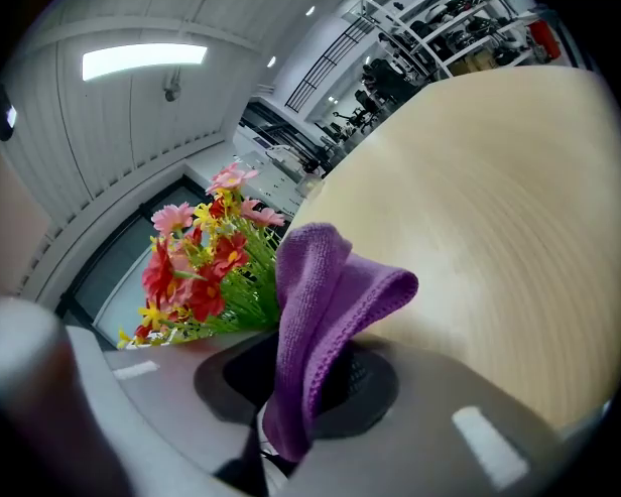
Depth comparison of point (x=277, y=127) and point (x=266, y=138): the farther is point (x=277, y=127).
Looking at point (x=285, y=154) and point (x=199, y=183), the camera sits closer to point (x=199, y=183).
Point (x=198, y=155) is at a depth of 6.8 ft.
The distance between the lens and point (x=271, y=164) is 8.2 ft.
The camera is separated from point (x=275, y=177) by 7.9 ft.
